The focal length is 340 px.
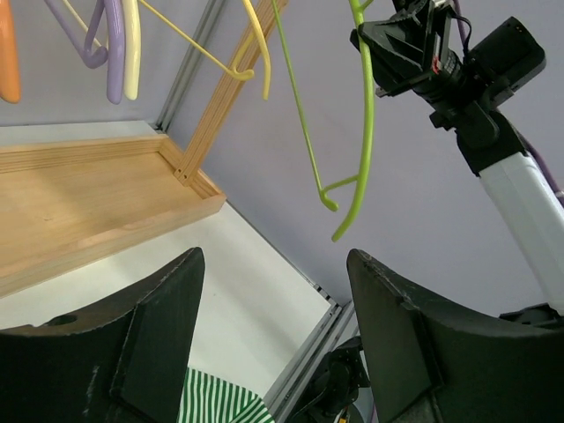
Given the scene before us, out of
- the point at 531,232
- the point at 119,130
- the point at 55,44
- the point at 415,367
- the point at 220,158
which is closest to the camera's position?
the point at 415,367

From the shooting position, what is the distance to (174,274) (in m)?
0.109

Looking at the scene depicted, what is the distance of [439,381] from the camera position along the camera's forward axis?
0.219 ft

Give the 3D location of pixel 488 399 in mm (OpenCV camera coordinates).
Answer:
(34, 31, 56)

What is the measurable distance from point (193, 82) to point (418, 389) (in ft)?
3.203

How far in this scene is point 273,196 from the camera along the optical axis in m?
0.901

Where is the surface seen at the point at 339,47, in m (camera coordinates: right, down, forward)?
(0.121, -0.359, 0.731)

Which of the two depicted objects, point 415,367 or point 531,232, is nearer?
point 415,367

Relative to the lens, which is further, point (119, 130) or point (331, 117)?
point (119, 130)

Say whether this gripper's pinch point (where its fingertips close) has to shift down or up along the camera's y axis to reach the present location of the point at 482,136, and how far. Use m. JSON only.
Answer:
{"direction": "up", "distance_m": 0.111}

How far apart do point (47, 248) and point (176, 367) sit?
1.754 feet

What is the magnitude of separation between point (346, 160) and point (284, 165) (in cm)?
16.1

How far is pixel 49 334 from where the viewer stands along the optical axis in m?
0.056

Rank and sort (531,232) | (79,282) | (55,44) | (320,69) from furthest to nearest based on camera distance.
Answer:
(320,69) > (55,44) > (79,282) > (531,232)

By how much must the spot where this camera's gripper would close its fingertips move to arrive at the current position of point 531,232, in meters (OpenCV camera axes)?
(0.281, 0.000, 0.233)

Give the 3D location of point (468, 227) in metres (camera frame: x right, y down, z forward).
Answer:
(0.391, 0.028, 0.720)

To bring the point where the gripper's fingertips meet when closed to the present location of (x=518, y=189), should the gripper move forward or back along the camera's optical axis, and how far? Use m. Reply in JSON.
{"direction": "forward", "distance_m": 0.235}

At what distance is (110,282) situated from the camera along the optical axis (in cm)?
55.1

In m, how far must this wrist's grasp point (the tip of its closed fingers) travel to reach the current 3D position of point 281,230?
0.771

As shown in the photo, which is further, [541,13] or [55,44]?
[55,44]

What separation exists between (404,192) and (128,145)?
630 mm

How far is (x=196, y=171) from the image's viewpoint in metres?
0.812

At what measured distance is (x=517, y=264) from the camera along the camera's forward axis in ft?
2.293

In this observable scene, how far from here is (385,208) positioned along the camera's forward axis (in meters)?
0.785

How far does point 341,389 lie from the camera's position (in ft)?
1.770

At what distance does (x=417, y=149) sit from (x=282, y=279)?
41.1cm

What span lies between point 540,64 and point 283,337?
577mm
